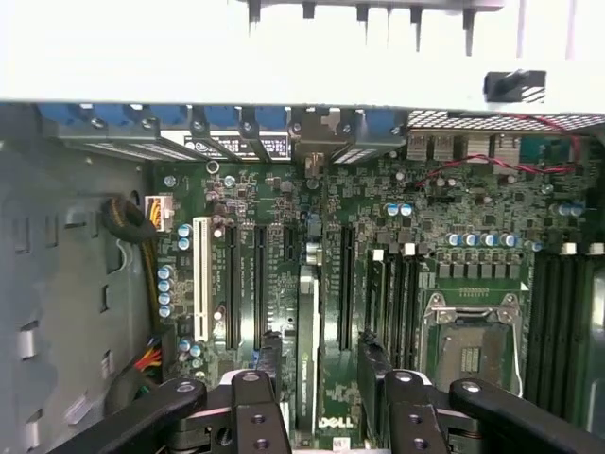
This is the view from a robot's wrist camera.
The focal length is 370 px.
Q: what is distance between the surface at (163, 24) and the surface at (436, 294)
A: roughly 11.0 inches
Q: what is distance between the surface at (526, 312) and the surface at (93, 44)
A: roughly 12.1 inches
Q: what is distance between the surface at (596, 249) and the surface at (461, 251)
A: roughly 3.5 inches
Q: Farther one, the surface at (436, 294) or the surface at (515, 113)?
A: The surface at (436, 294) is deeper.
Q: camera to the surface at (596, 249) distance pls
A: I'd estimate 10.1 inches.
Q: Distance of the surface at (526, 312) from the lens?
A: Around 10.9 inches.
Q: How far from the camera would you say the surface at (93, 44) is?
A: Depth: 4.2 inches.
Q: Camera distance of the surface at (461, 251)?
A: Maybe 10.6 inches.
